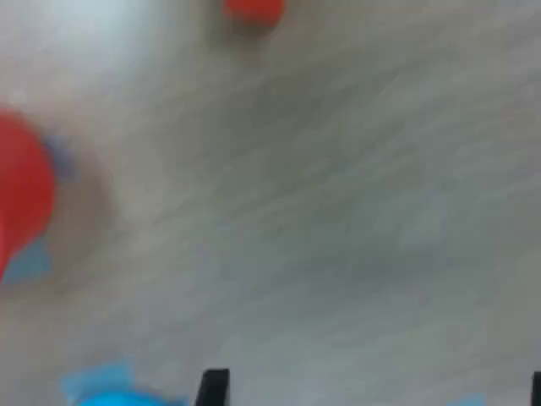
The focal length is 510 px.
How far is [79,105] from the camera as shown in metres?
0.262

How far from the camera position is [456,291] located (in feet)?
0.955

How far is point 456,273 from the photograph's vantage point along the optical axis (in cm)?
28.8

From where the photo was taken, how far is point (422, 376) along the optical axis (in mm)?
308

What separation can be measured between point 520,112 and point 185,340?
0.718 ft

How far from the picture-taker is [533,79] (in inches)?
10.04

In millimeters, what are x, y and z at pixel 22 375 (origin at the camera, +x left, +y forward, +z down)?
(148, 313, 103)

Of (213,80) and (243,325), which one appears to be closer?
(213,80)

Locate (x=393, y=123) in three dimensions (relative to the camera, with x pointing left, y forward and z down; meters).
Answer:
(-0.063, 0.262, -0.041)

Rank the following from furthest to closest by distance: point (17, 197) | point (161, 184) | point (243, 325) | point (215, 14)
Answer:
point (243, 325) > point (161, 184) > point (215, 14) > point (17, 197)

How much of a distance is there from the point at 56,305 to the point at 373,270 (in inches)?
7.12

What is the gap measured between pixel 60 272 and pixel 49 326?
36mm

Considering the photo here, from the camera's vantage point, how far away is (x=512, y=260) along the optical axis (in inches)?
11.22

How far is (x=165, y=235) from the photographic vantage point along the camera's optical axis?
0.283m

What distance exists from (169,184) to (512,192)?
18.0 centimetres

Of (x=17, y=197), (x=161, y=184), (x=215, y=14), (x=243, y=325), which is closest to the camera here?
(x=17, y=197)

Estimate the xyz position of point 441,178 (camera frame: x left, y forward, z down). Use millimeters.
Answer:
(-90, 271, -14)

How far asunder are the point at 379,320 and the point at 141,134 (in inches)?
6.60

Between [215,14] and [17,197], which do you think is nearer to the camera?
[17,197]

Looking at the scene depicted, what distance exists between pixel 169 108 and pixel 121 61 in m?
0.032

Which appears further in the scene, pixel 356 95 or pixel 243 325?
pixel 243 325

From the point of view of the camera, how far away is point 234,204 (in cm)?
27.7

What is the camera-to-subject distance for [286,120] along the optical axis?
0.263 m
